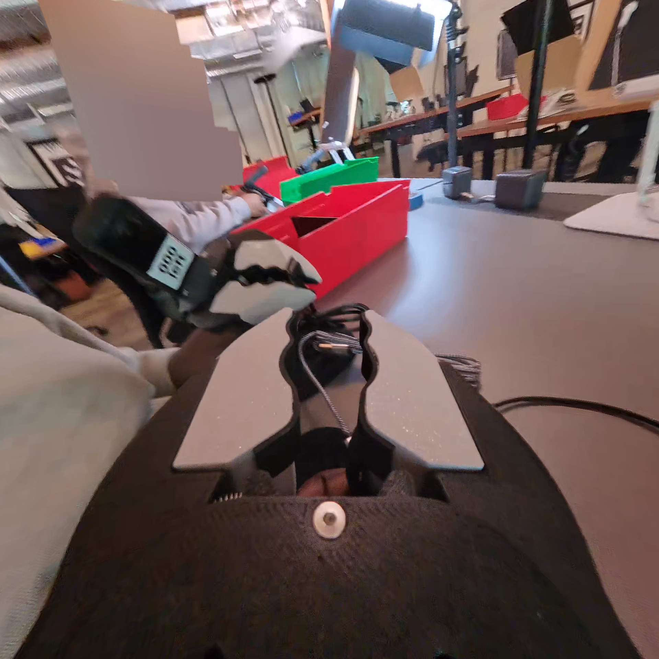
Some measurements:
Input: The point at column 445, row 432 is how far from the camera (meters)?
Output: 0.07 meters
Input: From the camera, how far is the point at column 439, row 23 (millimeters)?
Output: 652 millimeters
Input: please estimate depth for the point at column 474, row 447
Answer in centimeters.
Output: 7 centimeters
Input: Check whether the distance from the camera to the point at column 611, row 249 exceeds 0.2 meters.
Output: yes
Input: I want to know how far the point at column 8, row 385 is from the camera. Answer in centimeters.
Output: 18 centimeters
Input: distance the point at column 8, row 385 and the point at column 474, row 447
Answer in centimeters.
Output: 27 centimeters
